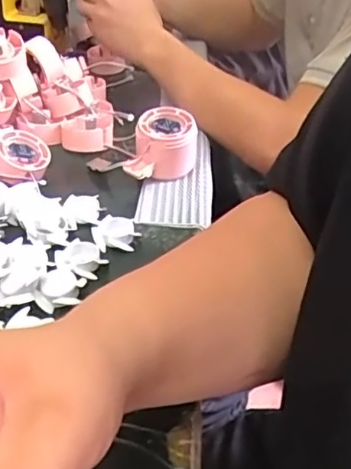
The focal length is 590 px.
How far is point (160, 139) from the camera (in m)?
0.53
